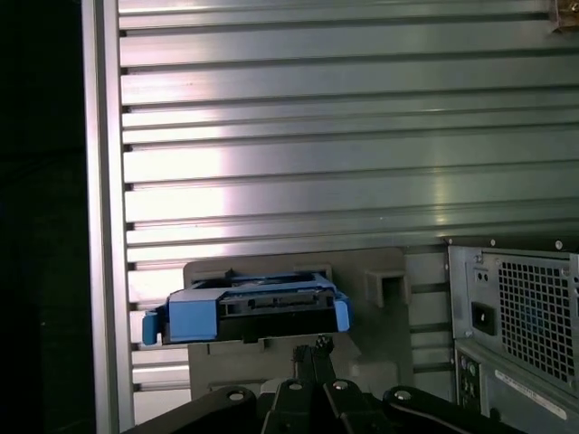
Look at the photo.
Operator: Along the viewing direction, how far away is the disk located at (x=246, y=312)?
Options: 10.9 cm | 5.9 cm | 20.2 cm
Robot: 20.2 cm
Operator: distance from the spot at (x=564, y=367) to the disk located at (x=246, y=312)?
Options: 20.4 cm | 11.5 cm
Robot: 20.4 cm
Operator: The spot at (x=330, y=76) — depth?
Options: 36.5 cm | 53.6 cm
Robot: 36.5 cm
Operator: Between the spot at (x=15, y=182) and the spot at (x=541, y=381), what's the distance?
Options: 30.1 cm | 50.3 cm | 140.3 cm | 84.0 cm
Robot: 140.3 cm
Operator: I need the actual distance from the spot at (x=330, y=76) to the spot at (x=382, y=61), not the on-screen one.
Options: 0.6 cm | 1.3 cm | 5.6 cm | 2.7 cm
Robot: 5.6 cm
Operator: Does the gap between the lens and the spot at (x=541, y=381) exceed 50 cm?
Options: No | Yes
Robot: No
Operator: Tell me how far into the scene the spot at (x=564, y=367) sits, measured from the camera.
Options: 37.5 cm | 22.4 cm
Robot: 22.4 cm
